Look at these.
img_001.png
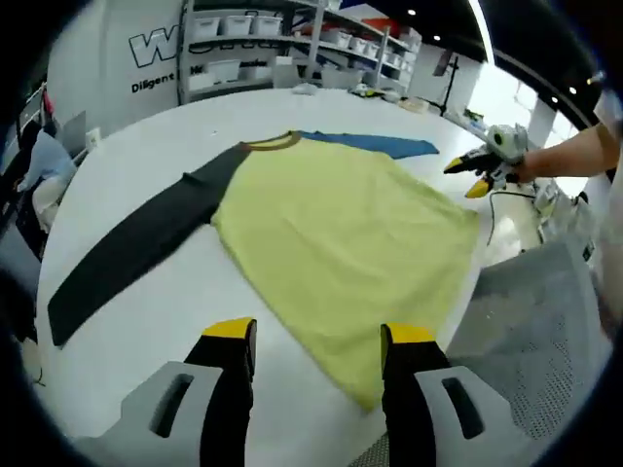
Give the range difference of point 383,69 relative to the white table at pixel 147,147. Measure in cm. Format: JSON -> {"result_cm": 297.8}
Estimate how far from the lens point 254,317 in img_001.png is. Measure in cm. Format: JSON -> {"result_cm": 15.9}
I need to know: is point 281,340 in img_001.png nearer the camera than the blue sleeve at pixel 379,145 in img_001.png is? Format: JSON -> {"result": true}
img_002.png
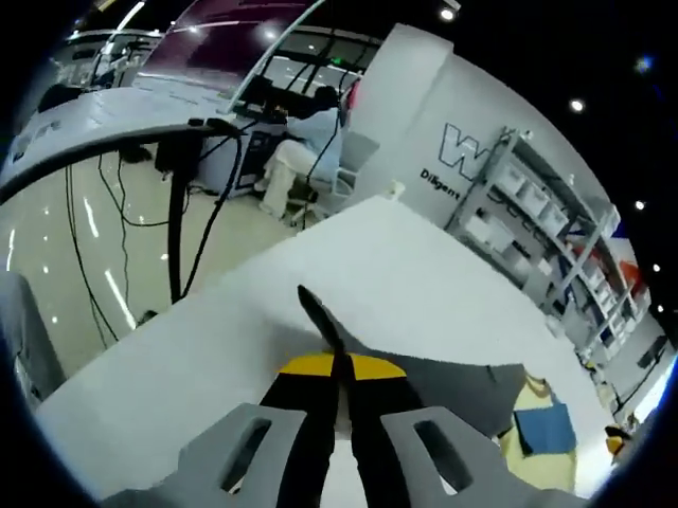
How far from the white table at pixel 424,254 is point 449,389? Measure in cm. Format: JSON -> {"result_cm": 39.1}
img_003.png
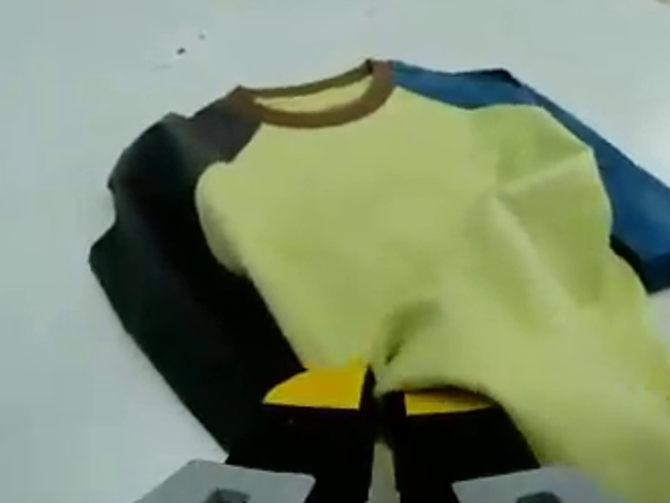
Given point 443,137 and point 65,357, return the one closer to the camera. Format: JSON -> {"result": "point 65,357"}
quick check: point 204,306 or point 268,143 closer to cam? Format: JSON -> {"result": "point 204,306"}
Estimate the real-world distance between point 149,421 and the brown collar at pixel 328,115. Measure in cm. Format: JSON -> {"result_cm": 23.3}
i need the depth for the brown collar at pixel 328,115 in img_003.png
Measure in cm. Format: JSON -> {"result_cm": 30.0}
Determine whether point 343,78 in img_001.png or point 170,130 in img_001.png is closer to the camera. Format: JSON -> {"result": "point 170,130 in img_001.png"}
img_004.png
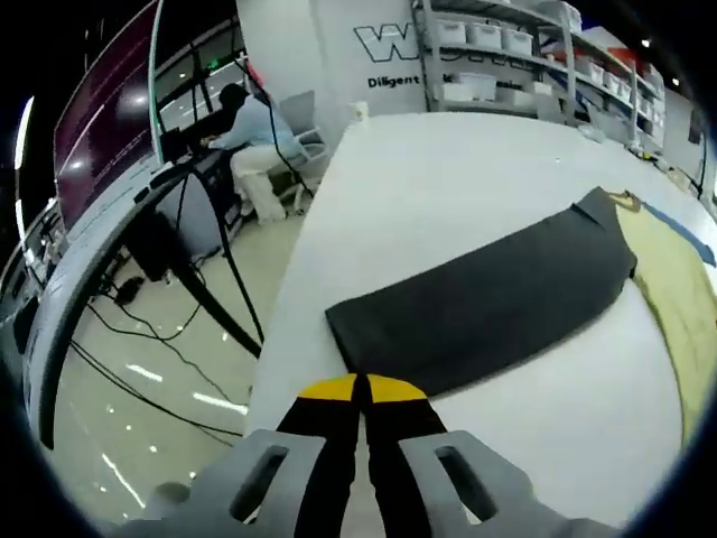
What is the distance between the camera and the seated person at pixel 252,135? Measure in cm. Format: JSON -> {"result_cm": 144.6}
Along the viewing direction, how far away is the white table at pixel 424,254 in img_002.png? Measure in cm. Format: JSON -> {"result_cm": 56.2}
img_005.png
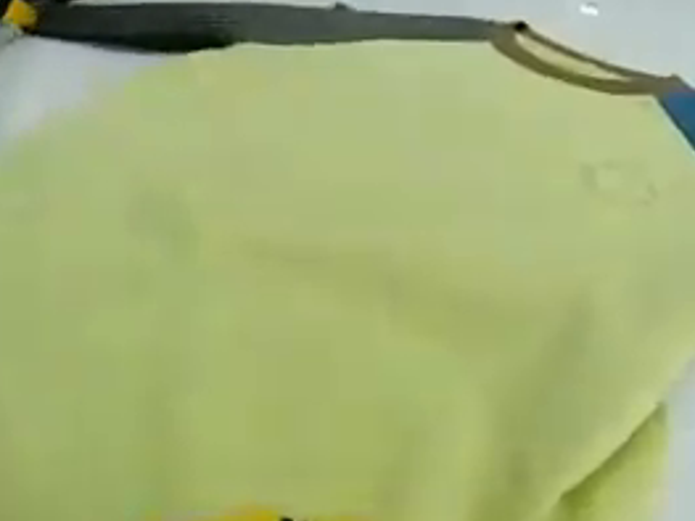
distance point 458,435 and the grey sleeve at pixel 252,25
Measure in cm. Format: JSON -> {"result_cm": 35.4}
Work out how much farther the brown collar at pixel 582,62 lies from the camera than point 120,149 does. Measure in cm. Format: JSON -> {"result_cm": 6.8}
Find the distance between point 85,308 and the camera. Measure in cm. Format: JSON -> {"result_cm": 17.7}
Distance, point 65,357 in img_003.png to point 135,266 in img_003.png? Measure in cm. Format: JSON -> {"result_cm": 6.3}
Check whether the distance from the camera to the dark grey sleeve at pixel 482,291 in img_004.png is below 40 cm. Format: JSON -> {"result": true}
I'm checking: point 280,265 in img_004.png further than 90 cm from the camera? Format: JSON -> {"result": true}
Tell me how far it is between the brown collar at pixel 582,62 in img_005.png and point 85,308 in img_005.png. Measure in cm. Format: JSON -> {"result_cm": 32.2}
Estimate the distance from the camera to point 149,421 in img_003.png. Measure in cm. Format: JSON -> {"result_cm": 17.0}
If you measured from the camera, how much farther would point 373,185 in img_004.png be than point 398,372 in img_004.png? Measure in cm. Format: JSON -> {"result_cm": 20.5}
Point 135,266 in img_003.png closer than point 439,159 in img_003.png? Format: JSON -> {"result": true}
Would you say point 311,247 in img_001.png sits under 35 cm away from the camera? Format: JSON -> {"result": true}
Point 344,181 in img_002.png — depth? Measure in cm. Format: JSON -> {"result_cm": 191.5}
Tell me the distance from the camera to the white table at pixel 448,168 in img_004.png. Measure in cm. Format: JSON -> {"result_cm": 34.7}
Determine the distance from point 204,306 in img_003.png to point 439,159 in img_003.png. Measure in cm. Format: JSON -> {"result_cm": 17.9}
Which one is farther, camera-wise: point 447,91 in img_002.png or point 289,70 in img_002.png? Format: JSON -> {"result": "point 289,70 in img_002.png"}
